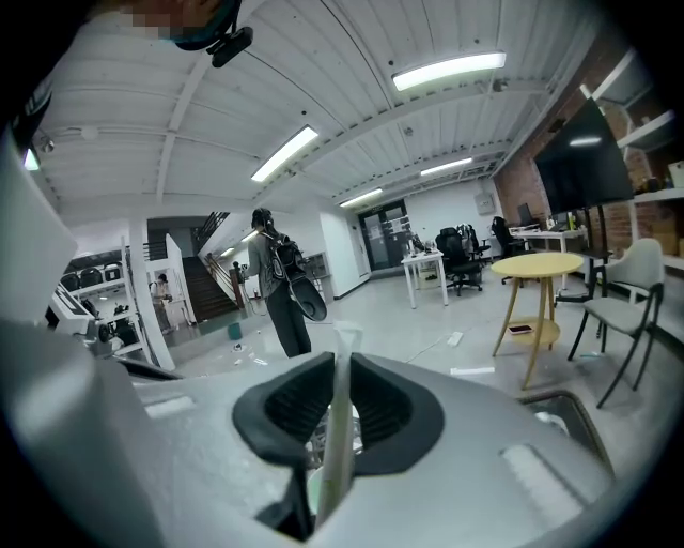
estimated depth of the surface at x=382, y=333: 1.88 m.
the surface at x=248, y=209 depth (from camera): 3.26 m.
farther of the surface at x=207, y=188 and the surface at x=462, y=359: The surface at x=207, y=188.
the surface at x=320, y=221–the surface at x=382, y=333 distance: 3.17 m.
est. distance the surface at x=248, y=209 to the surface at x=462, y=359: 4.42 m.
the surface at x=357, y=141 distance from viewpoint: 2.32 m.
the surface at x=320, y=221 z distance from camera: 4.00 m.
